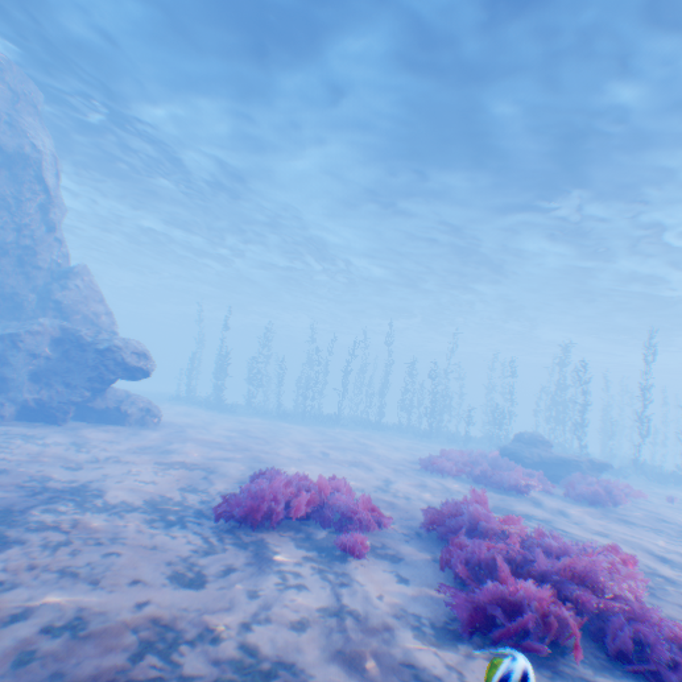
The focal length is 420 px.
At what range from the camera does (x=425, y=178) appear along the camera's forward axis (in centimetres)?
2015

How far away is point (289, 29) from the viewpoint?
1325cm

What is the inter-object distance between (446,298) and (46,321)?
108 feet

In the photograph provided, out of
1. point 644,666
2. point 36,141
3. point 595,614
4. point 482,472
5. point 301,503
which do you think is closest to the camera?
point 644,666

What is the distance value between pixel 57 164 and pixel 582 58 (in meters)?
18.7

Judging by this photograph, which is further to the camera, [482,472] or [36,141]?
[36,141]

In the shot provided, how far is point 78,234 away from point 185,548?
40330 millimetres

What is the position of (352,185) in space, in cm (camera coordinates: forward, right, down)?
(2184, 65, -782)

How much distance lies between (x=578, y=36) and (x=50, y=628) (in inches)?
638

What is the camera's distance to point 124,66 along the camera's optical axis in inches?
631

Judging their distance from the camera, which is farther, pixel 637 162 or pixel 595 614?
pixel 637 162

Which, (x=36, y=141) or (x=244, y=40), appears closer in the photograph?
(x=244, y=40)

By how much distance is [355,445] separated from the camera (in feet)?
61.6

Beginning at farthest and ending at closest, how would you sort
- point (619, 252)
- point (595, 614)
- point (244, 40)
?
point (619, 252)
point (244, 40)
point (595, 614)

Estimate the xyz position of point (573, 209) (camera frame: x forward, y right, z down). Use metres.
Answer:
(20.69, 11.39, -6.39)

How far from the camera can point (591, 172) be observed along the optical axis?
17613 mm

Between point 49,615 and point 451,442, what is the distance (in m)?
28.1

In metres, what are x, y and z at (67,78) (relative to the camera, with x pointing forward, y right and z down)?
(17.21, -10.52, -10.09)

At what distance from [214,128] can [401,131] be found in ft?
26.7

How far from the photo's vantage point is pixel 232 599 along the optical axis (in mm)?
3926

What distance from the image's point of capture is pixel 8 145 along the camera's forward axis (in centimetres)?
1550

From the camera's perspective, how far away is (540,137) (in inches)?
634

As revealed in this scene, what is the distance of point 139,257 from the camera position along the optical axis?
42.5m
